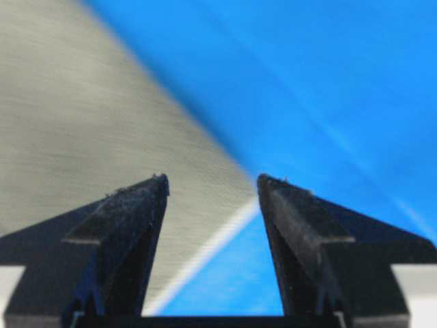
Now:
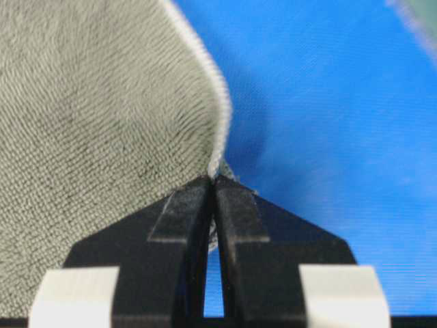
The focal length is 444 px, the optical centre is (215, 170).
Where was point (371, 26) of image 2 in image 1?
out of view
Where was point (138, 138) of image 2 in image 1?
out of view
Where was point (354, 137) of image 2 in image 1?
out of view
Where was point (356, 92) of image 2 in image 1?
out of view
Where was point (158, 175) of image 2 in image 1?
out of view
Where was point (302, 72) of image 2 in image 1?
out of view
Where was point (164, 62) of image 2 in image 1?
out of view
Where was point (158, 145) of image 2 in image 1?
out of view
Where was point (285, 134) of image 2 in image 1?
out of view
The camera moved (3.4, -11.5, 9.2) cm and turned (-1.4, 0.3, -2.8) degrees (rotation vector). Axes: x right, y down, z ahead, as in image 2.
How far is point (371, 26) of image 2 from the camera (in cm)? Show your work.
Same point in image 1: out of view, so can't triangulate
Depth ≈ 18.8 cm
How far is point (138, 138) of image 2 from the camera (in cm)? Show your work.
Same point in image 1: out of view, so can't triangulate
Depth ≈ 17.9 cm
